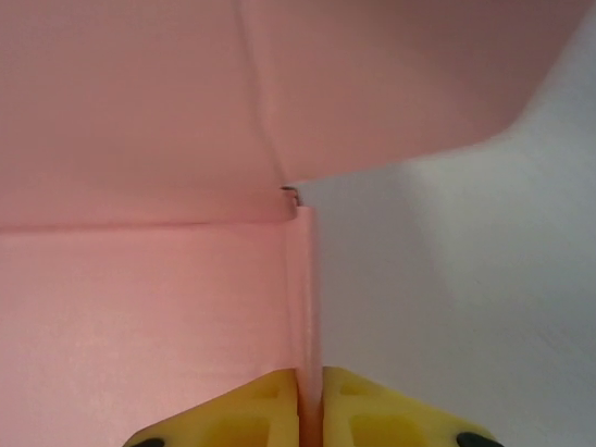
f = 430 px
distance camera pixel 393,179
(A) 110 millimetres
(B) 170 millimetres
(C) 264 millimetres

(A) 110 millimetres

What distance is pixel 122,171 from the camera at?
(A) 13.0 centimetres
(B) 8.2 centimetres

(A) 13.0 centimetres

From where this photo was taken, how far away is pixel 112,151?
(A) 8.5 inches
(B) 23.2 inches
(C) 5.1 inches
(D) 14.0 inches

(C) 5.1 inches

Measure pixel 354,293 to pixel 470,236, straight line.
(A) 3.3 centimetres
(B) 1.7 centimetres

(A) 3.3 centimetres

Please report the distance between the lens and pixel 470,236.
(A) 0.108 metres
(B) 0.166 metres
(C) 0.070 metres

(A) 0.108 metres

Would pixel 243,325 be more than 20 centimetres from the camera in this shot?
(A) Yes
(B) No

(B) No

